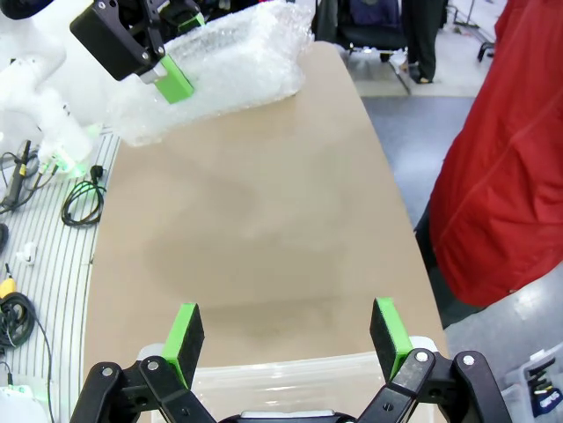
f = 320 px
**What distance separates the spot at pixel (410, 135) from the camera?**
Somewhere near 1.910 metres.

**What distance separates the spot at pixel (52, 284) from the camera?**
Somewhere near 0.657 metres.

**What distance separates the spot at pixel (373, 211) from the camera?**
Somewhere near 0.564 metres.

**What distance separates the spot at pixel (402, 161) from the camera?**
Somewhere near 1.795 metres.

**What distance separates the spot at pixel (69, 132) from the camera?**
Somewhere near 0.779 metres.

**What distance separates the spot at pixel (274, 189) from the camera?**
Somewhere near 0.601 metres.

